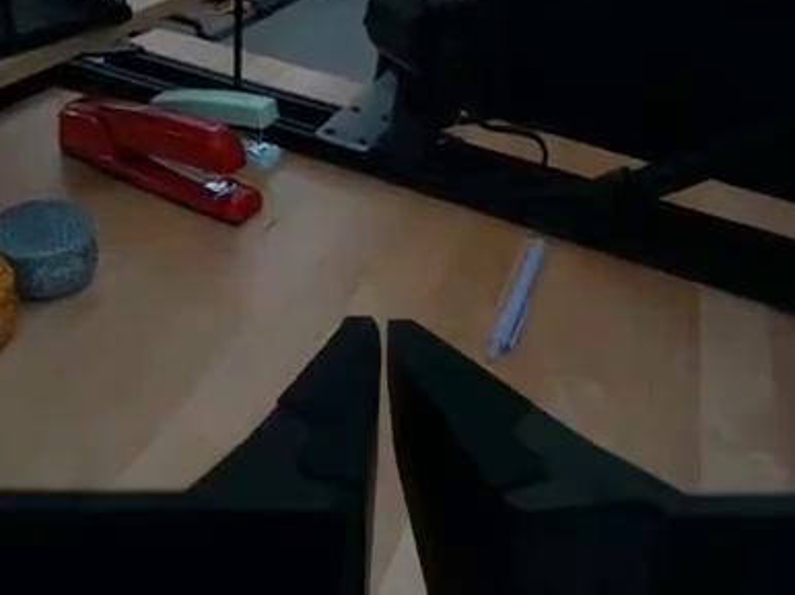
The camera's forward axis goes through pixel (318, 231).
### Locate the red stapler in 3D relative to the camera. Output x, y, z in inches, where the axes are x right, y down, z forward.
(-4.3, -2.3, 19.9)

